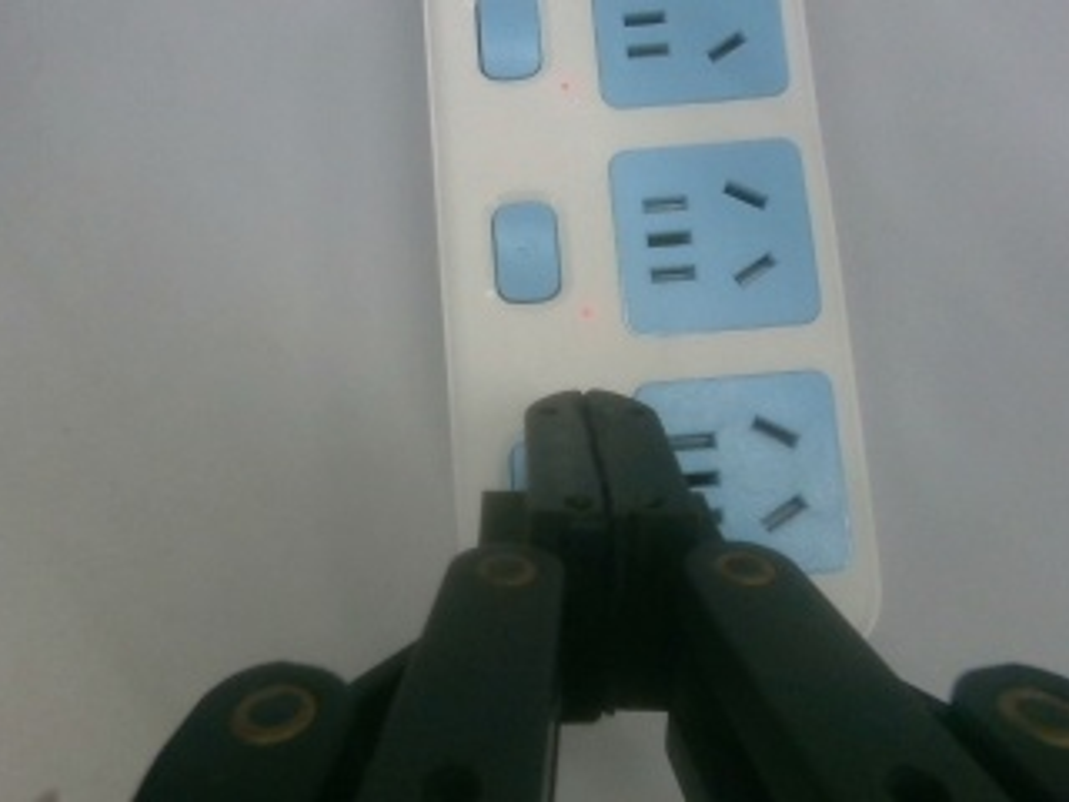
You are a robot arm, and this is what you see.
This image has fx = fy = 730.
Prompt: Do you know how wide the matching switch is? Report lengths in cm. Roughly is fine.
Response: 1

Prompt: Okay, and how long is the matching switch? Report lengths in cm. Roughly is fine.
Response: 2

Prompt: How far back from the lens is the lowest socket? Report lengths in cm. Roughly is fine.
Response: 12

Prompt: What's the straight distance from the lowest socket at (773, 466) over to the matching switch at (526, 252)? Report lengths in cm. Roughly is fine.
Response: 6

